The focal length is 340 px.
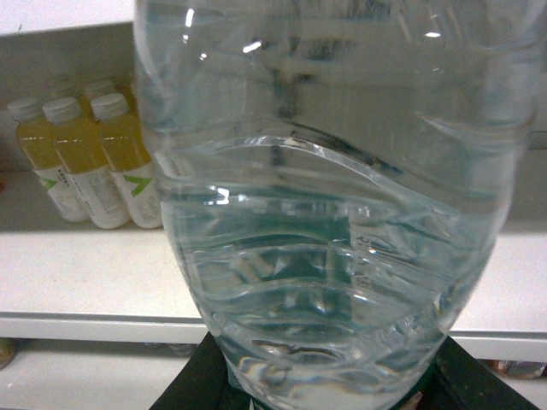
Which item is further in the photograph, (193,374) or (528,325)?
(528,325)

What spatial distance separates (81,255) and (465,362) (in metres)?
0.502

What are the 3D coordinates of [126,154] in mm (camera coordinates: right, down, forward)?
(-187, -67, 418)

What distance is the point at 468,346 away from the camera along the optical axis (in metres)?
0.319

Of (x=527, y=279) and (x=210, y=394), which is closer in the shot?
(x=210, y=394)

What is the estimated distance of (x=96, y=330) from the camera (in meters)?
0.378

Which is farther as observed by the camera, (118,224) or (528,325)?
(118,224)

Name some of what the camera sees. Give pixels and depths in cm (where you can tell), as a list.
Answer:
- white shelf (78, 273): 43.7 cm
- clear ribbed water bottle (325, 257)

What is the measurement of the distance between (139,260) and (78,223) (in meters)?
0.155

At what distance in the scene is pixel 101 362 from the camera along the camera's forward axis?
645 mm

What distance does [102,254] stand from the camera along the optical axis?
1.514ft

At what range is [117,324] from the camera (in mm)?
370

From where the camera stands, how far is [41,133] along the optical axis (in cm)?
44.5

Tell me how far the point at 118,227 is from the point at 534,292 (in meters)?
0.525

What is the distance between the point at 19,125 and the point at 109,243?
0.187 metres

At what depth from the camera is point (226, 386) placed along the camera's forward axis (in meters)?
0.064

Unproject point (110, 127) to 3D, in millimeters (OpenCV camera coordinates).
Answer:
(-202, -97, 409)

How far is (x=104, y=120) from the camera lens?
16.13 inches
